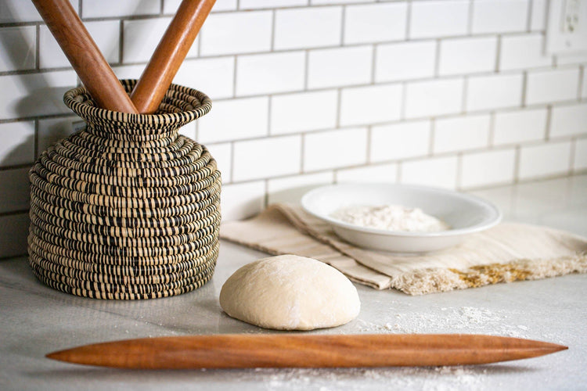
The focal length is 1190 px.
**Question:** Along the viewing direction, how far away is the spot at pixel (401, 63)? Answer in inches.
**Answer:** It's 69.7 inches away.

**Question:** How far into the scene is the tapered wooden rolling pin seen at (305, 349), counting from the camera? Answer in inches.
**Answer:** It's roughly 46.6 inches from the lens.

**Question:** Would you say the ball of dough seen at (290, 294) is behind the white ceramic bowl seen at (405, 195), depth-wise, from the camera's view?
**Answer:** no

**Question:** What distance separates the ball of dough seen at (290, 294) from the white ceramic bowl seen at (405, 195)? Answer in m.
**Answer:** I'd say 0.457 meters.

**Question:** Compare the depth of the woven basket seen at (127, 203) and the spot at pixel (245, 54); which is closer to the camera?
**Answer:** The woven basket seen at (127, 203) is closest.

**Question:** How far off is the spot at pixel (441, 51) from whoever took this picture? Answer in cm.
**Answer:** 180.8 centimeters.

